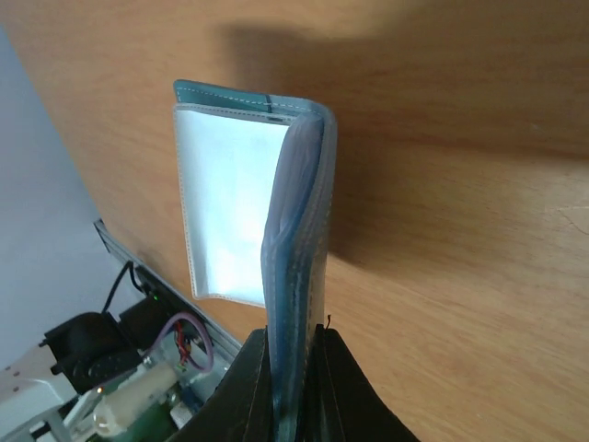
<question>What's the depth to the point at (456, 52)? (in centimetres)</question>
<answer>10 centimetres</answer>
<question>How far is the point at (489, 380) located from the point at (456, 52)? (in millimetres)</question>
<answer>126 millimetres</answer>
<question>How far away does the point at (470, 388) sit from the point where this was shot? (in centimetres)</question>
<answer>16 centimetres</answer>
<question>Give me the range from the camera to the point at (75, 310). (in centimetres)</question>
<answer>73 centimetres</answer>
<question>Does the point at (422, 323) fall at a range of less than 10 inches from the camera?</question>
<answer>Yes</answer>
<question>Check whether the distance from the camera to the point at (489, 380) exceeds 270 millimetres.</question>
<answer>No</answer>
